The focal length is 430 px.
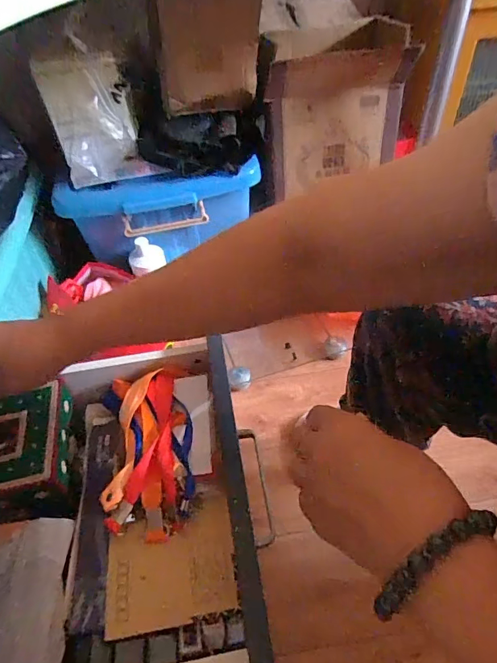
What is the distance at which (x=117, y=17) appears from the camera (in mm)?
715

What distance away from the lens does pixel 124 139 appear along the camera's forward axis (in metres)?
0.852

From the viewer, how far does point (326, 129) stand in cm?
91.2

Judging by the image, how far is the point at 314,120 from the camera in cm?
88.9

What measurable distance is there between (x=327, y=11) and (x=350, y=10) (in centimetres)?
8.9

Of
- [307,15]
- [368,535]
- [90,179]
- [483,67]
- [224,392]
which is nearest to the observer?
[368,535]

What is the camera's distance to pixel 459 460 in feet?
2.606

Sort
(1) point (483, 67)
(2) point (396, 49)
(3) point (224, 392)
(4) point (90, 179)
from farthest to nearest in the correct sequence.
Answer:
(1) point (483, 67), (4) point (90, 179), (2) point (396, 49), (3) point (224, 392)

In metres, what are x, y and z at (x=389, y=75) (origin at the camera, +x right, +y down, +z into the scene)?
(0.274, -0.495, 0.842)

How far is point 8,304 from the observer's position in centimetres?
81.7

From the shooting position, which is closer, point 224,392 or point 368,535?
point 368,535

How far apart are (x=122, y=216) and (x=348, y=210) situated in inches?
26.97

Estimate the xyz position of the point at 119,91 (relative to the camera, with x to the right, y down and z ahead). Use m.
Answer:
(-0.241, -0.448, 0.813)

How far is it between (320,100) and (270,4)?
1.779 ft

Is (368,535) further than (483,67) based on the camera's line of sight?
No

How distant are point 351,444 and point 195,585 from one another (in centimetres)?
24.1

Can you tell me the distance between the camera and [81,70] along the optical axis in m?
0.758

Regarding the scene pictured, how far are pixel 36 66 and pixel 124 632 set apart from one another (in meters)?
0.828

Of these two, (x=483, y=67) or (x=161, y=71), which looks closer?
(x=161, y=71)

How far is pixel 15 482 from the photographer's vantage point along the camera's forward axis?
0.443 metres

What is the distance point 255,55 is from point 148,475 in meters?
0.758

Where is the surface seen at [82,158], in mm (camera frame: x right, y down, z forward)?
(-317, -331, 831)

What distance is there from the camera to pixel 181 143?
2.838 ft
